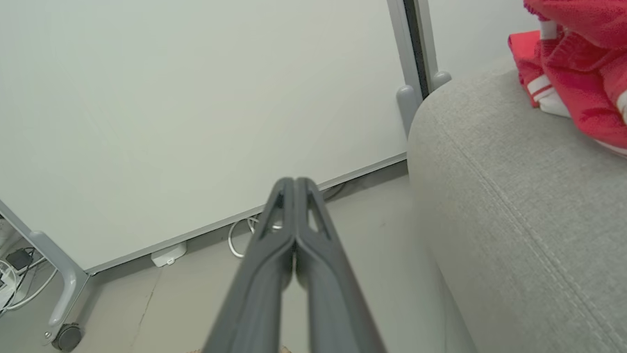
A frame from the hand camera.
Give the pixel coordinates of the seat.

585,257

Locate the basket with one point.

This photo doesn't show any basket.

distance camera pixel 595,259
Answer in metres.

roughly 0.211 m

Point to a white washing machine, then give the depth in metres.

The camera can't see the white washing machine from here.

